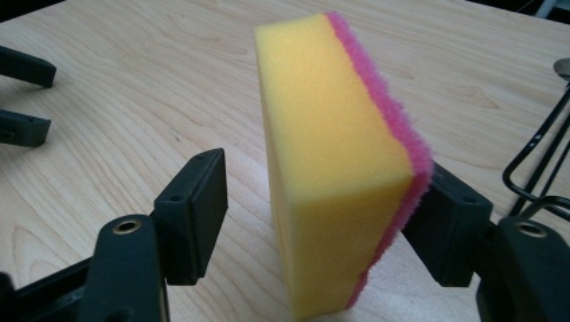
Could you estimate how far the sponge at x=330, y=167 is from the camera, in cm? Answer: 5.8 centimeters
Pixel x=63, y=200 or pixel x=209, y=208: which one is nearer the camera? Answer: Pixel x=209, y=208
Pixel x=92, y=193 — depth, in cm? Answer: 18.9 centimeters
